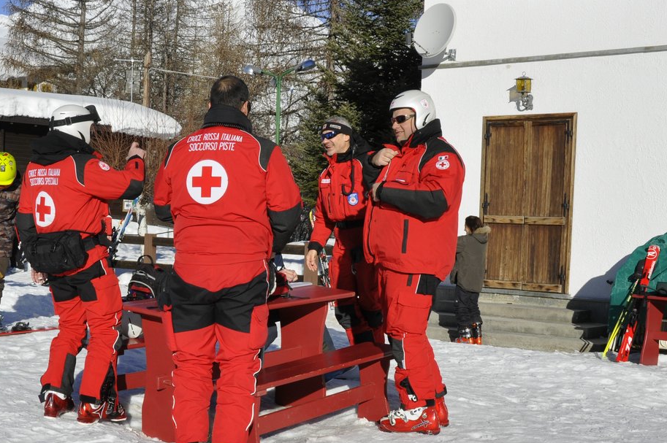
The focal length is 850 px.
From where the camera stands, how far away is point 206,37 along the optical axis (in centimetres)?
4679

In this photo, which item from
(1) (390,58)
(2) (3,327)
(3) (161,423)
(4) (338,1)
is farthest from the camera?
(4) (338,1)

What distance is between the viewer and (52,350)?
5.54 m

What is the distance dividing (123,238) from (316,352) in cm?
966

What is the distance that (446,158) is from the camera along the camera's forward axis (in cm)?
544

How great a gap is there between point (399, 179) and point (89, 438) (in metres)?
2.58

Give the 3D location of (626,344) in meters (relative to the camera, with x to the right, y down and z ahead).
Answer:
(3.09, 1.31, 9.22)

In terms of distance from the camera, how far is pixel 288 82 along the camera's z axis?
40640mm

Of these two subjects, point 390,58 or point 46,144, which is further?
point 390,58

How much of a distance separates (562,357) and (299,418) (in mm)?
4708

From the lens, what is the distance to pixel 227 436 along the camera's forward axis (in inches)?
172

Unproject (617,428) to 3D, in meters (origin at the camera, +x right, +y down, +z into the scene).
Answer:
(1.96, 1.44, 5.99)

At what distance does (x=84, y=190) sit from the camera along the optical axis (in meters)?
5.46

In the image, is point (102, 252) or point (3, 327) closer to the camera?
point (102, 252)

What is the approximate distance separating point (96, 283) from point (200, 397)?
56.3 inches

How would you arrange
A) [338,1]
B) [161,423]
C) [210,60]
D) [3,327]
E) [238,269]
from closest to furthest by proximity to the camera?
[238,269], [161,423], [3,327], [338,1], [210,60]

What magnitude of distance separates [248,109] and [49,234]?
1647 mm

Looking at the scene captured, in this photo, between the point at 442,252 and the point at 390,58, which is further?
the point at 390,58

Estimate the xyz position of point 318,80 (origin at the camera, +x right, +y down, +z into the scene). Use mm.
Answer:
(-683, -5891, 36077)

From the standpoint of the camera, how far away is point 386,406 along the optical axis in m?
5.97

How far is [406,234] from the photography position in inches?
215

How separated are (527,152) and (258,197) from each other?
8032mm

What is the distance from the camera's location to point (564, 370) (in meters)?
8.40
